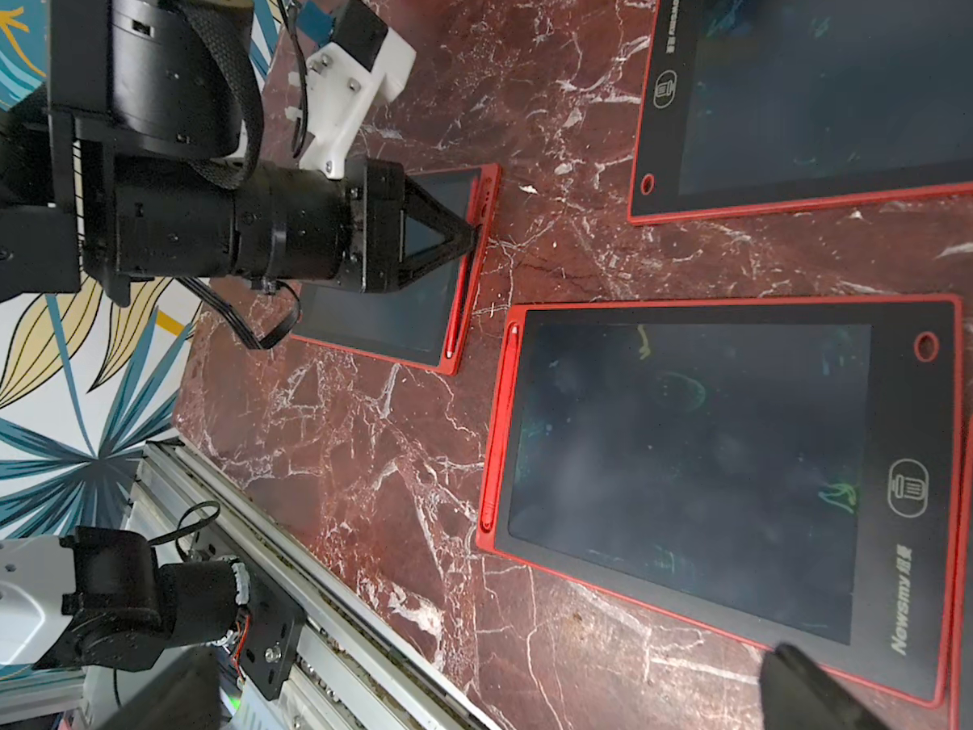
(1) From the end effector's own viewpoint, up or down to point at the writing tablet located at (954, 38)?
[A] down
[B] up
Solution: B
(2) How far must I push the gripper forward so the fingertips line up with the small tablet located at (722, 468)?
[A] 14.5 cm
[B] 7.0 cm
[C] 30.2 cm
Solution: A
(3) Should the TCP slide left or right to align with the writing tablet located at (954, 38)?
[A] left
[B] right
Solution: B
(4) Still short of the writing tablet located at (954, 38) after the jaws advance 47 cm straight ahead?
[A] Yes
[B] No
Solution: B
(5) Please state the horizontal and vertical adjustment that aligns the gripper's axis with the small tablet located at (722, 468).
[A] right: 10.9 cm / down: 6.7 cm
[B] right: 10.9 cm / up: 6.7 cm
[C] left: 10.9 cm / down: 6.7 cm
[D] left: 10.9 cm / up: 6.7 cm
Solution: A
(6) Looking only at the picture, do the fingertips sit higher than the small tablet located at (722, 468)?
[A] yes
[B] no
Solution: B
